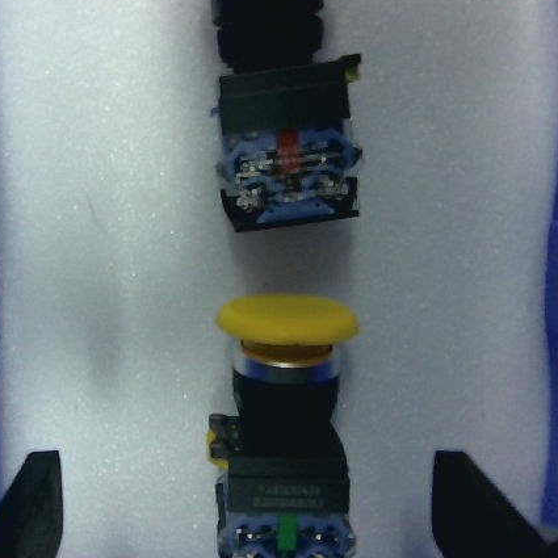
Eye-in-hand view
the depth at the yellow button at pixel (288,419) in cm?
16.3 centimetres
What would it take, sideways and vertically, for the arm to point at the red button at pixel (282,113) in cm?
Right 0.7 centimetres, up 9.1 centimetres
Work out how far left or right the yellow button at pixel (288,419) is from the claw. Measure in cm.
Right 1.0 centimetres
